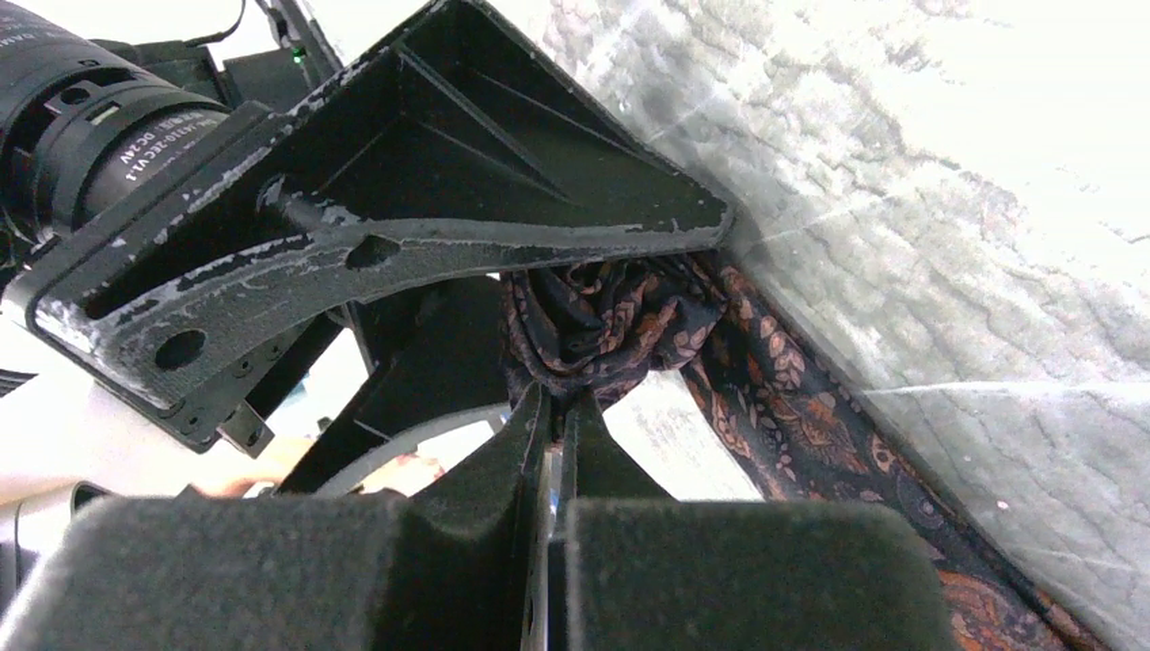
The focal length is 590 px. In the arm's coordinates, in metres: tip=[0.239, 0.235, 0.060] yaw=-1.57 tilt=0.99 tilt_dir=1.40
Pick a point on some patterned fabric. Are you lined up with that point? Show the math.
Patterned fabric: at (609, 319)
Where the gripper would land if lowered vertically: (618, 369)
Error right in the picture ≈ 0.001 m
Error up in the picture ≈ 0.020 m
Picture right, in the arm's axes = (cos(yaw), sin(yaw)) = (cos(-1.57), sin(-1.57)) = (0.001, -1.000)
Picture up, in the arm's axes = (-sin(yaw), cos(yaw)) = (1.000, 0.001)
Move = error right · picture right + error up · picture up = 0.001 · (0.001, -1.000) + 0.020 · (1.000, 0.001) = (0.020, -0.001) m
Goal = tip + move = (0.239, 0.235) + (0.020, -0.001) = (0.259, 0.234) m
Length of the move = √(0.020² + (-0.001)²) = 0.02002 m
Lined up (within 0.02 m)? 0.02002 ≥ 0.02, so no
